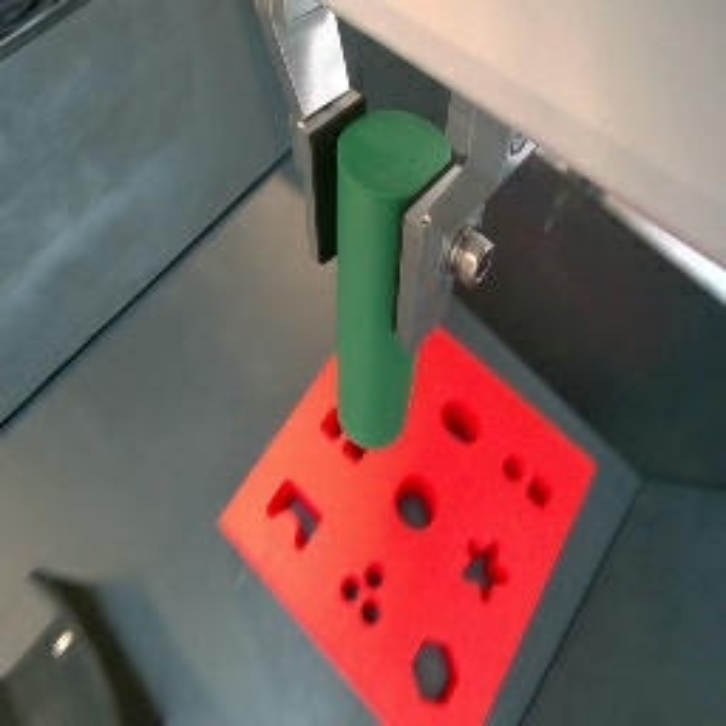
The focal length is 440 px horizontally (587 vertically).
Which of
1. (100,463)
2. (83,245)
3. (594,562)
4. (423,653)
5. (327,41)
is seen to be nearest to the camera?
(327,41)

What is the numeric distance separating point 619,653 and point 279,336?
1.227 ft

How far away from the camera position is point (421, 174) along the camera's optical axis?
121 mm

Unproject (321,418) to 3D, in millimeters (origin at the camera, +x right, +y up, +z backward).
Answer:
(-29, -37, -397)

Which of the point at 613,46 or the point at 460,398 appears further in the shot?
the point at 460,398

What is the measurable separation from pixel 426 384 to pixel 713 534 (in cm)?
24.5

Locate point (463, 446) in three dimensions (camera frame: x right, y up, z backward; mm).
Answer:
(95, -55, -385)

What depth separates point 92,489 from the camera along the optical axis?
0.430 meters

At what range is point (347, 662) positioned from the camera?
0.330m

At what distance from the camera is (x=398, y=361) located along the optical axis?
16.6cm

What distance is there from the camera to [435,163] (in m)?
0.123

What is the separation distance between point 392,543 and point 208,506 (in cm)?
18.2

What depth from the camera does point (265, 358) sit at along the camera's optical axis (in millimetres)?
474

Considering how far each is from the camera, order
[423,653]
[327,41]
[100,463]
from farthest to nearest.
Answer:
[100,463]
[423,653]
[327,41]

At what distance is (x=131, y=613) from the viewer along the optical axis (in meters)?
0.391

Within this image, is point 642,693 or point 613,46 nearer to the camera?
point 613,46

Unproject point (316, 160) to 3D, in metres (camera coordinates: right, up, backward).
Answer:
(-0.012, 0.046, -0.134)

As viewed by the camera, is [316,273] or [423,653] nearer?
[423,653]

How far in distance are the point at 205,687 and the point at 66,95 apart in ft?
1.491

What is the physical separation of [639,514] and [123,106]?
1.983 ft

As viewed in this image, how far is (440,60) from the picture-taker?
77mm

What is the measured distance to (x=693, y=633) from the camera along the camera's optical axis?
0.320 metres

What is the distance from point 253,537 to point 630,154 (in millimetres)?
350
